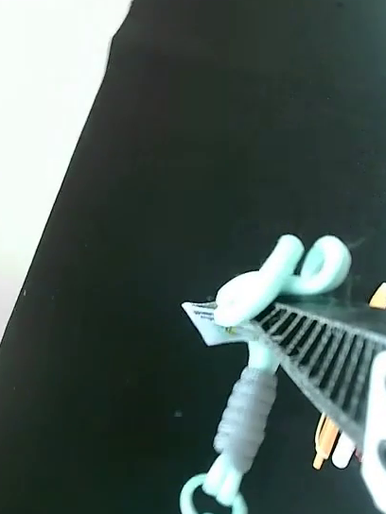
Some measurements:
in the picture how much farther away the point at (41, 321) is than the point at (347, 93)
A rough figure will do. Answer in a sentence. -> From the viewpoint, the point at (41, 321) is farther than the point at (347, 93) by approximately 112 millimeters.
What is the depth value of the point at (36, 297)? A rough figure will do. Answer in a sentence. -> The point at (36, 297) appears at a camera distance of 463 millimeters.
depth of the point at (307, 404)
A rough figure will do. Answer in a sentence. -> The point at (307, 404) is at a depth of 342 millimeters.
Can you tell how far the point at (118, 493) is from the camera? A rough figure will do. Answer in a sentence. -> The camera sees the point at (118, 493) at a depth of 407 millimeters.
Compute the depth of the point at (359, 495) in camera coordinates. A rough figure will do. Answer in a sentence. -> The estimated depth of the point at (359, 495) from the camera is 323 millimeters.
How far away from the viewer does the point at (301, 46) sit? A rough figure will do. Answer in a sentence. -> Measured from the camera, the point at (301, 46) is 365 millimeters away.
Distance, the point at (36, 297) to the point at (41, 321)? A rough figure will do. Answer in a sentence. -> The Euclidean distance from the point at (36, 297) to the point at (41, 321) measures 26 millimeters.
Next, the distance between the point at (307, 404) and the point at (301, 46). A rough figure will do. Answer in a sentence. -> The distance from the point at (307, 404) to the point at (301, 46) is 299 millimeters.
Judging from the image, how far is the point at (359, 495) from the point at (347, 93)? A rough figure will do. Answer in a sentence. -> The 3D distance between the point at (359, 495) and the point at (347, 93) comes to 310 millimeters.
